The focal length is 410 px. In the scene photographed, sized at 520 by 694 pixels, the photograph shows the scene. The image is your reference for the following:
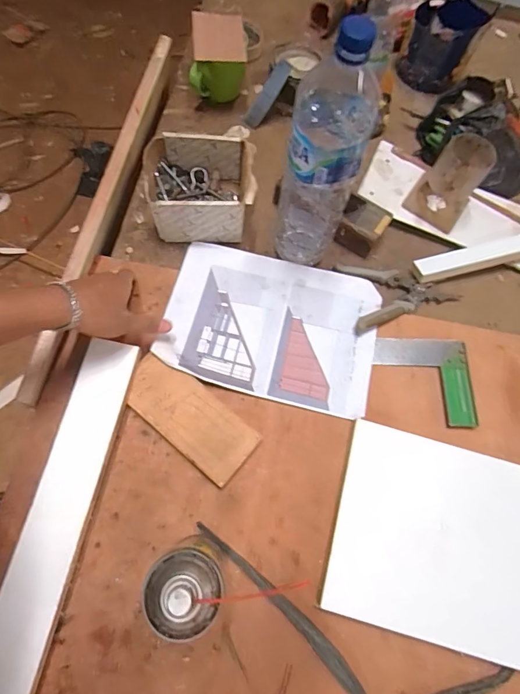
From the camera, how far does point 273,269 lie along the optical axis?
60.1 cm

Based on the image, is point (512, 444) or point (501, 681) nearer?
point (501, 681)

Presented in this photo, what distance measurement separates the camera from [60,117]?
1618mm

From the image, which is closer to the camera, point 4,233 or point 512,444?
point 512,444

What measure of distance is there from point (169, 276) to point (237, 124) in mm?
324

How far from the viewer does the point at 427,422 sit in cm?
53.5

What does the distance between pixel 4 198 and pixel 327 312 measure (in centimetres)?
146.0

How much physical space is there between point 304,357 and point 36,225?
1383 millimetres

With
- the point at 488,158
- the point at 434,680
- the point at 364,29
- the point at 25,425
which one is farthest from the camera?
the point at 25,425

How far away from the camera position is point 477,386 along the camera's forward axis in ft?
1.828

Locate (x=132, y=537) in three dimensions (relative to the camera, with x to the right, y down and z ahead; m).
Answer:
(-0.148, 0.222, 0.473)

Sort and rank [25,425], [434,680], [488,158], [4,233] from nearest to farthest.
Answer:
[434,680] → [488,158] → [25,425] → [4,233]

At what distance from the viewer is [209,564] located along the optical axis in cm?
32.9

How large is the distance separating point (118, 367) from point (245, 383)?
0.163 m

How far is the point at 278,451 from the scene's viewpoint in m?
0.518

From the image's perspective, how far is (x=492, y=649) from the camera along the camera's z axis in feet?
1.426

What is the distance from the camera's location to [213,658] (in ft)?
1.433

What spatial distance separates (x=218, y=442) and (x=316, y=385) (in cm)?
15.3

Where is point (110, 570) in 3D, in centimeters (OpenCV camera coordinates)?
(-16.9, 25.1, 45.8)

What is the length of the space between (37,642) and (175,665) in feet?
0.466

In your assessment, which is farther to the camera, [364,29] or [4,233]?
[4,233]

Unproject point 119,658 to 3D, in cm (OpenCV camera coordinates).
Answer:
(-14.8, 32.9, 42.9)

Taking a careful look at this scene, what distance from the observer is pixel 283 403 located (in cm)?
53.8
